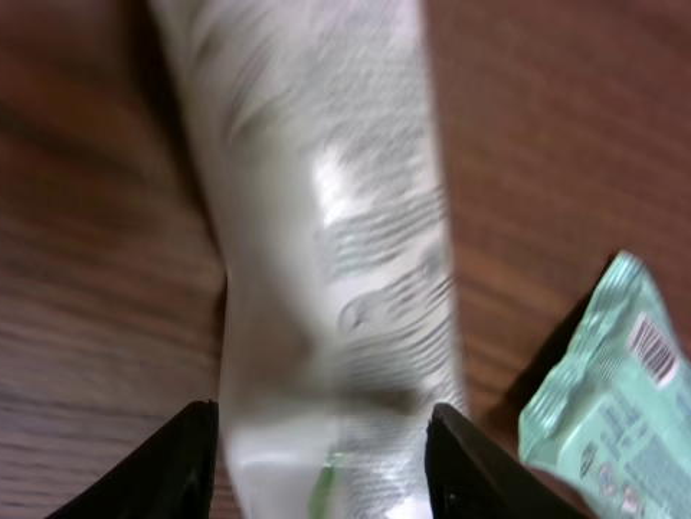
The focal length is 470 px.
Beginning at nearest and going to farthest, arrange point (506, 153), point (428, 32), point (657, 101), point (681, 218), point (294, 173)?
point (294, 173) < point (428, 32) < point (506, 153) < point (657, 101) < point (681, 218)

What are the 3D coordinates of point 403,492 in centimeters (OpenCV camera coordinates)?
(1.5, 5.9, 11.9)

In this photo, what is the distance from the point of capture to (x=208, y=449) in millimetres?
88

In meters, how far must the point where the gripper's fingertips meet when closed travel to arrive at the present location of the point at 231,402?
0.036

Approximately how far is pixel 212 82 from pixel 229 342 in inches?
2.57

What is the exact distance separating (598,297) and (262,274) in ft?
0.436

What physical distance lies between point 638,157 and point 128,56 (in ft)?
0.583

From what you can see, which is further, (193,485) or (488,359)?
(488,359)

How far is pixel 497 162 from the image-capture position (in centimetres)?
15.2

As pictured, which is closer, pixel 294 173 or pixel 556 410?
pixel 294 173

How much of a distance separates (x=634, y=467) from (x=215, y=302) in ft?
0.564

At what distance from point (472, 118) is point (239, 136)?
75mm

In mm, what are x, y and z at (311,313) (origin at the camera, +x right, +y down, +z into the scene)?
(-9, 13, 116)

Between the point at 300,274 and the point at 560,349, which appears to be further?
the point at 560,349

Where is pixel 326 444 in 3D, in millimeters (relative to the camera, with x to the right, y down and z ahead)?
(-5, 46, 117)

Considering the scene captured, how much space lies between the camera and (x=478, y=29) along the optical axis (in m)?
0.137

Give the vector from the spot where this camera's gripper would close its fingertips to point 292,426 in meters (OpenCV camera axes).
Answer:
(-0.008, 0.007, 0.022)

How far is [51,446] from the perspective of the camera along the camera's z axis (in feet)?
0.367

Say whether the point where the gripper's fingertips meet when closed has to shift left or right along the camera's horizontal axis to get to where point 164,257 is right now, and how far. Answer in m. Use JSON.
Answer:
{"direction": "left", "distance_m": 0.039}

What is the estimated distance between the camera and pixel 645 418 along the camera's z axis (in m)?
0.180

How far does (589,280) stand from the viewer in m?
0.185

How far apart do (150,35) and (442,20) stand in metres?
0.079

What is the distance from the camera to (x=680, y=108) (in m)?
0.185

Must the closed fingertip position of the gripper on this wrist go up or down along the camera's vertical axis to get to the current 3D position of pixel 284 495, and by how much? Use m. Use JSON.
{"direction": "down", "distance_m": 0.026}

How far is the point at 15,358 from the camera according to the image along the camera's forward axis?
104 mm

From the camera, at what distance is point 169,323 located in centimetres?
11.8

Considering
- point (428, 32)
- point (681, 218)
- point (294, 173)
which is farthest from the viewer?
point (681, 218)
